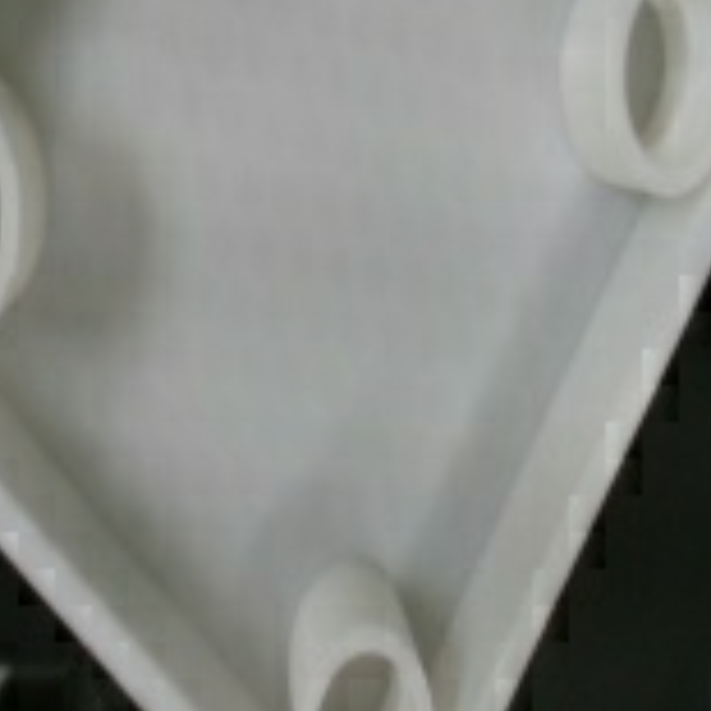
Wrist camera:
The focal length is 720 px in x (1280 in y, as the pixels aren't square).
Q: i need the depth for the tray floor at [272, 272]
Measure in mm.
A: That's 183 mm.
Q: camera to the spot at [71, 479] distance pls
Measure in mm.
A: Approximately 180 mm.
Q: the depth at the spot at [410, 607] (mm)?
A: Estimated at 201 mm.
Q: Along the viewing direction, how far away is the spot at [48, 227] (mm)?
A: I'd estimate 173 mm.
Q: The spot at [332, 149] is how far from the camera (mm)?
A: Roughly 182 mm.
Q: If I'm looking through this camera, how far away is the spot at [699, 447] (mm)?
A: Maybe 212 mm.
